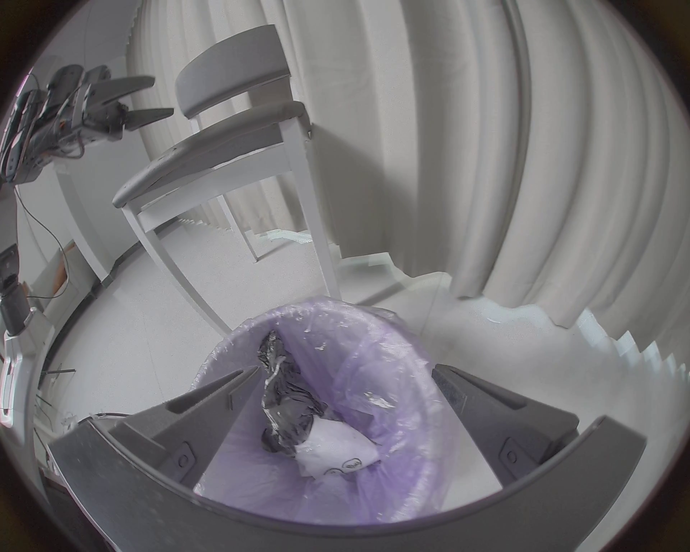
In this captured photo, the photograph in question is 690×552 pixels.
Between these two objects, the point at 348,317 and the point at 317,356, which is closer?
the point at 348,317

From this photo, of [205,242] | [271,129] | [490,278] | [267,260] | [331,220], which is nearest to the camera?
[271,129]

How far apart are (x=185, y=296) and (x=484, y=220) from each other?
0.63 metres

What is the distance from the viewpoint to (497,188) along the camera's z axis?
22.2 cm

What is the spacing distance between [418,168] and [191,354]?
745 mm

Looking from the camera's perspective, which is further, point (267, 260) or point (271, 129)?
point (267, 260)

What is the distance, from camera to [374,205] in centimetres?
48.7

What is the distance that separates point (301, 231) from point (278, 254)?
153mm

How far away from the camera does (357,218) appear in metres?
0.52

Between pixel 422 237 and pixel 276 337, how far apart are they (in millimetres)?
368

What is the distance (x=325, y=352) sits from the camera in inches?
7.31

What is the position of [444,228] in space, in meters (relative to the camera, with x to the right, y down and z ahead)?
(0.224, -0.109, 0.379)

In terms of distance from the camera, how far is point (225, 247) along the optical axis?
0.92 m

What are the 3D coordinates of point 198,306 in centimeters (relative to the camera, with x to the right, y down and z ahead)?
(-34.3, 6.9, 36.5)

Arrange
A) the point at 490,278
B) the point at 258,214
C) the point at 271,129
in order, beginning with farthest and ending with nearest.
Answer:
the point at 258,214 > the point at 490,278 > the point at 271,129

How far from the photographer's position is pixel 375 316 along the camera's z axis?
0.534 ft

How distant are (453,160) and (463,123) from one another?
0.07 m

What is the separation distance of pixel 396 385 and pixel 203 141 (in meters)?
0.34

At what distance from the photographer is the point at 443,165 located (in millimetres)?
290

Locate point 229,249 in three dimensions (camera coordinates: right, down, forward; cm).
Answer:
(-60.8, -14.1, 88.3)

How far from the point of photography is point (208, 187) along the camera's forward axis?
0.22 metres

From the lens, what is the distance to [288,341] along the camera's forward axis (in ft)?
0.63

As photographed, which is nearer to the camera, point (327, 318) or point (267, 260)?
point (327, 318)
